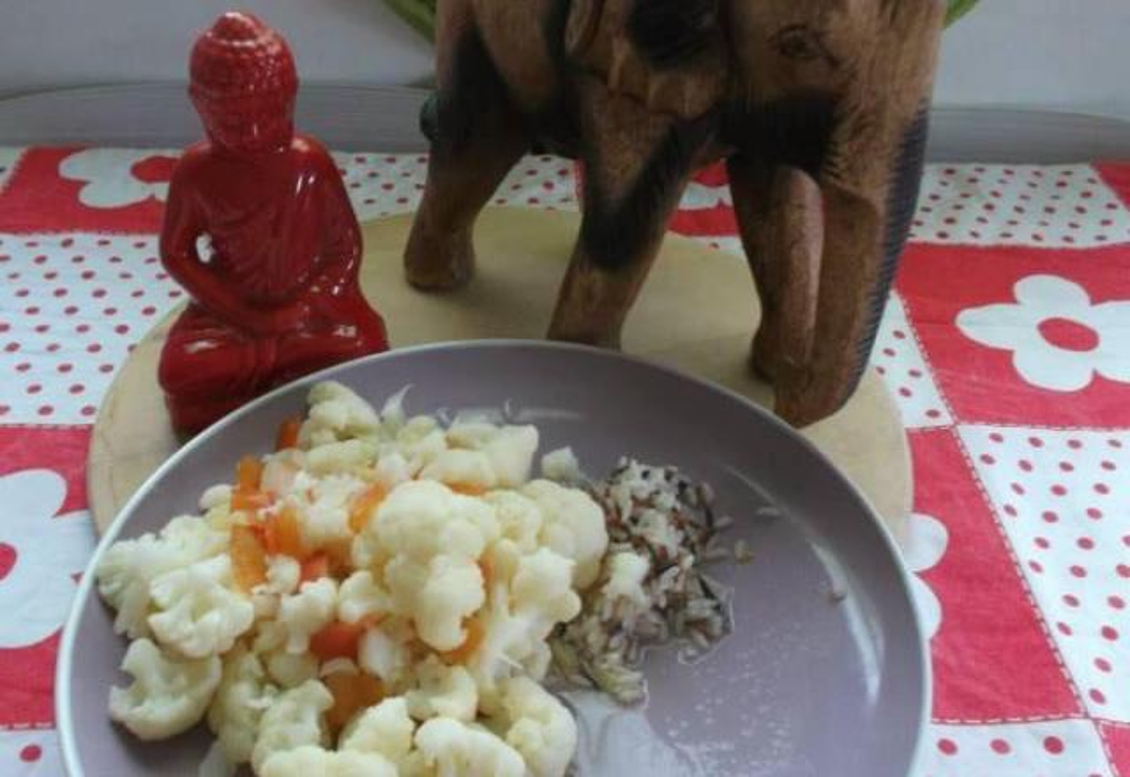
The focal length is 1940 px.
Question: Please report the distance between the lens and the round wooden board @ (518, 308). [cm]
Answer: approx. 75.9 centimetres

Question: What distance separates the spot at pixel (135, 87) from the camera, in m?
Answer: approx. 0.906 metres

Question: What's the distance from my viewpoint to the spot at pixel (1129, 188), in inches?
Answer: approx. 35.4 inches

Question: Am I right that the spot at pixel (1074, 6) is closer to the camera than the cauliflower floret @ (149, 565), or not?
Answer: nope

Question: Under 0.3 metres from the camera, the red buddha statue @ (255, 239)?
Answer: nope

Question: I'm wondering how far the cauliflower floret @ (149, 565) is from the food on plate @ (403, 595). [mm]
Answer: approx. 80 millimetres

